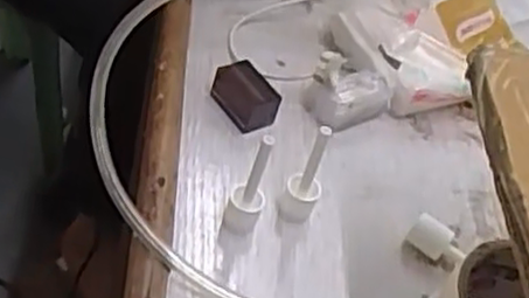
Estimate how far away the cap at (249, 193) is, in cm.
41.6
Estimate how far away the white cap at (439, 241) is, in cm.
43.6
